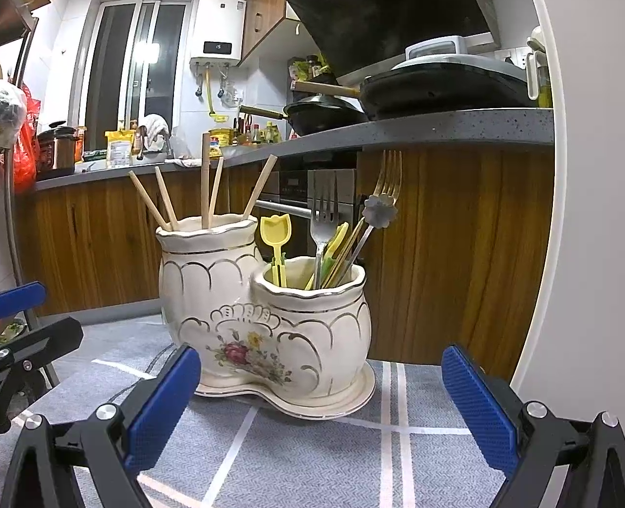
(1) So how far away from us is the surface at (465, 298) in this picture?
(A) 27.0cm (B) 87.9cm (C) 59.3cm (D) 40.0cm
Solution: D
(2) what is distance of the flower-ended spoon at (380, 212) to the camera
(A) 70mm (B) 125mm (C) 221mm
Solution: C
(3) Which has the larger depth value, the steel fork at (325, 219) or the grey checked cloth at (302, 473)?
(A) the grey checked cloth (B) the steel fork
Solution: B
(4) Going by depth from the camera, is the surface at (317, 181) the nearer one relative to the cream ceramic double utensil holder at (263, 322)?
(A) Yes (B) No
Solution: B
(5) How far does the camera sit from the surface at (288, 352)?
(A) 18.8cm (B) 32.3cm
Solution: A
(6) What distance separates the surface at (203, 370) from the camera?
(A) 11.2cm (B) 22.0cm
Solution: B
